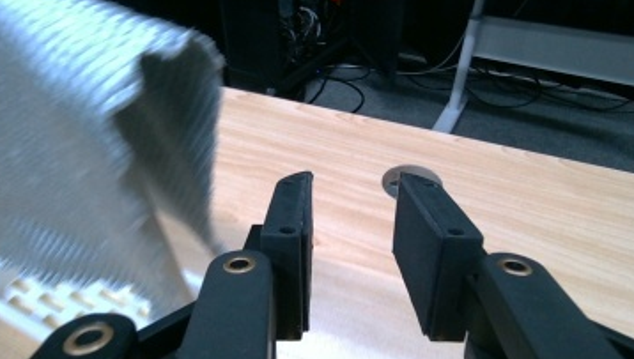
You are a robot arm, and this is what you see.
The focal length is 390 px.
From where the picture was taken, the surface at x=583, y=351 is about 51 millimeters away.
distance from the surface at x=353, y=221 to the surface at x=571, y=69 is roughly 1371 millimeters
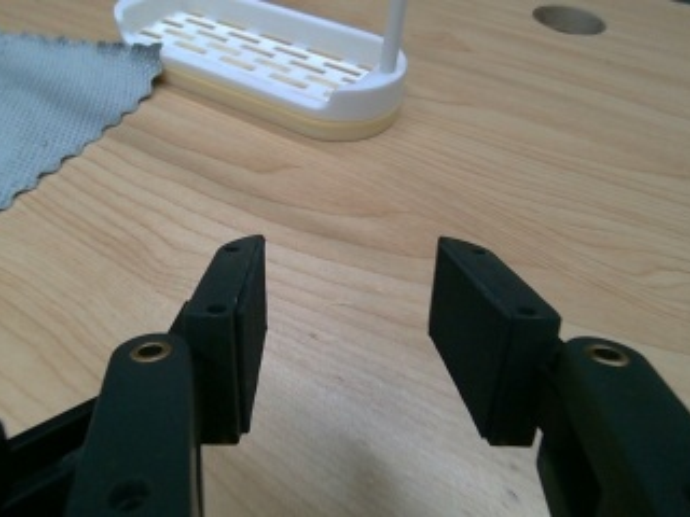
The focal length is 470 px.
From where the picture was taken, the surface at x=497, y=59 is about 292 millimeters away.
distance from the surface at x=270, y=490 to the surface at x=652, y=29 is roughly 387 millimeters
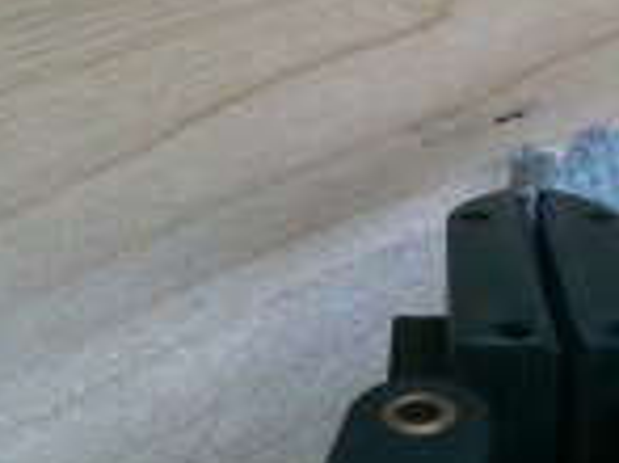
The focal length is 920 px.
From where the picture was taken, the surface at x=44, y=406 is about 103 millimeters away.
distance from the surface at x=44, y=406 to the surface at x=18, y=132 is roughly 37 millimeters
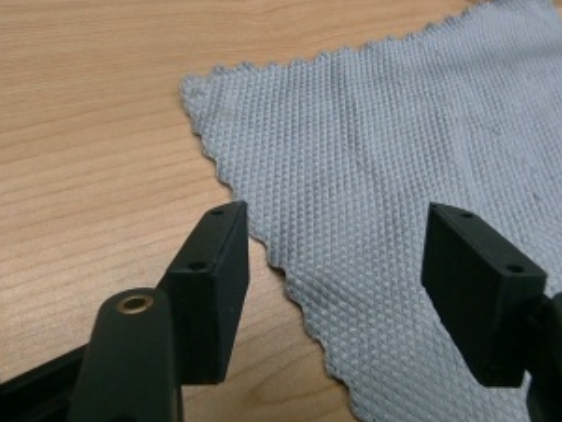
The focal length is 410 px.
From where the picture was taken, the surface at x=361, y=393 is about 125 millimeters away.
distance from the surface at x=109, y=249 to the surface at x=120, y=266 is roughly 8 millimeters
